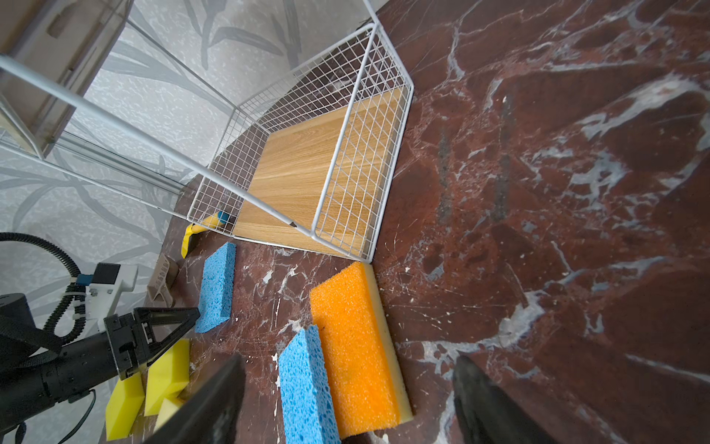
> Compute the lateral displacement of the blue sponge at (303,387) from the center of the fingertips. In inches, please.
left: 1.3 inches
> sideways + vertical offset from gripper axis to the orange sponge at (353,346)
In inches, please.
right: 0.3 inches and down: 3.5 inches
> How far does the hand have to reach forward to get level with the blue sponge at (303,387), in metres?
0.067 metres
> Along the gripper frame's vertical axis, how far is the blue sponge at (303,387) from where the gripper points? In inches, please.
down: 4.7 inches
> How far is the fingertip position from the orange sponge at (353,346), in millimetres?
120 millimetres
